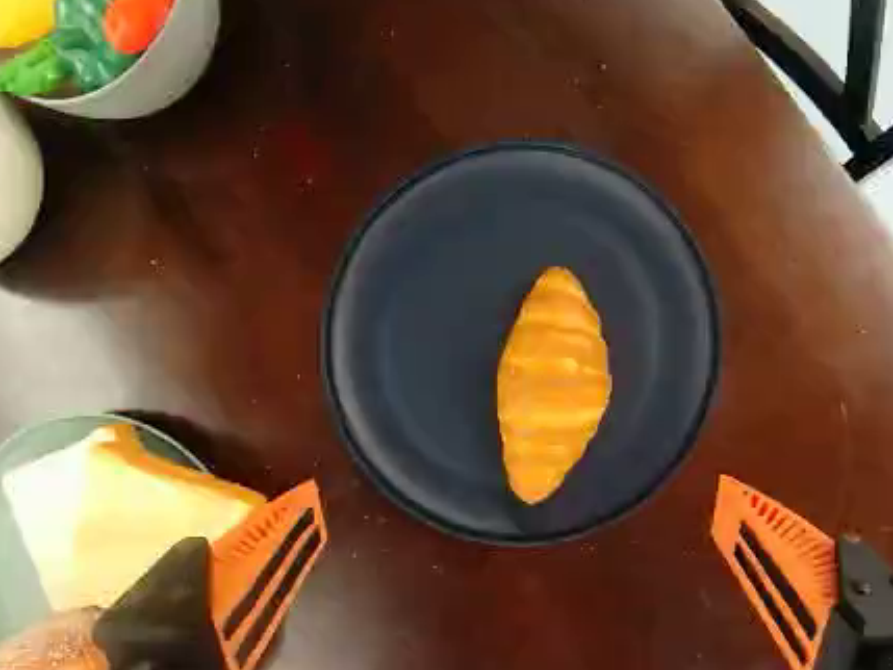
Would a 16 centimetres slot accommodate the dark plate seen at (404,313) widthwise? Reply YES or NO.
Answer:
NO
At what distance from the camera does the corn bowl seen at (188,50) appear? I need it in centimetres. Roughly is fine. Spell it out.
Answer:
thirty-two centimetres
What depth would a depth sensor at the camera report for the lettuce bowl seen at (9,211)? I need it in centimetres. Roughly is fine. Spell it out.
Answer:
thirty-four centimetres
